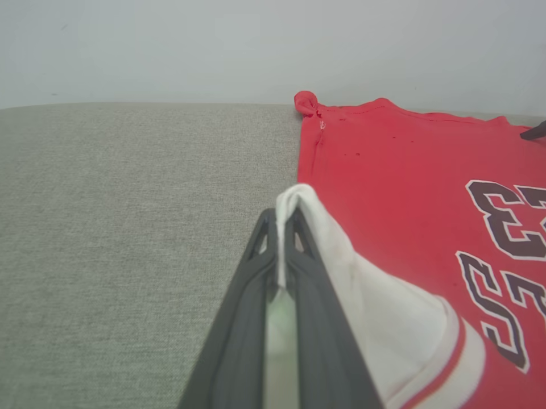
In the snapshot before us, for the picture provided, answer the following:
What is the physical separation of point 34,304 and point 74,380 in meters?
0.05

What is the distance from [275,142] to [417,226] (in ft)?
0.49

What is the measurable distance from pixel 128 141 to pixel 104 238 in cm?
12.3

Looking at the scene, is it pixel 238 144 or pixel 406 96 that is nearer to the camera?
pixel 238 144

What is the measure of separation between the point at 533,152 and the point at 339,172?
0.24 m

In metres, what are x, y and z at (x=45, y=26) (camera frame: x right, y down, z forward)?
(-0.360, -0.280, 0.432)

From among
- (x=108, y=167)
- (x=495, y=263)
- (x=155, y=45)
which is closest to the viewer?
(x=495, y=263)

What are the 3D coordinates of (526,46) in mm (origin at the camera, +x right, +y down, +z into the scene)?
(480, -300, 459)

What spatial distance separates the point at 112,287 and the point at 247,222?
0.09 meters

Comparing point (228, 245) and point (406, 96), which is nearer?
point (228, 245)

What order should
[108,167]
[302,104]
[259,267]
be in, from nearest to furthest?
1. [259,267]
2. [108,167]
3. [302,104]

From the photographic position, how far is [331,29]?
442 mm

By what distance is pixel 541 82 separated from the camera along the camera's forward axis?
1.666 ft

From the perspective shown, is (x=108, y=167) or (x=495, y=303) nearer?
(x=495, y=303)

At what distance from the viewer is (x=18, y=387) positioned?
0.13m

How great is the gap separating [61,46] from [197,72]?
0.718 feet

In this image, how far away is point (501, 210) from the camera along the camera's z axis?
210 millimetres

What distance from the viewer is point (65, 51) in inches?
18.07

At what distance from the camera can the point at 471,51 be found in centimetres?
46.7

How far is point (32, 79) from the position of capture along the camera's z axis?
490mm

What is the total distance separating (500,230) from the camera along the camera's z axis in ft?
0.64

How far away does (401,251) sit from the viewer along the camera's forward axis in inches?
7.14

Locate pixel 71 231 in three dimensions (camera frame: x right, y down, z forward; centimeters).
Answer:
(-13.4, 1.8, 19.1)
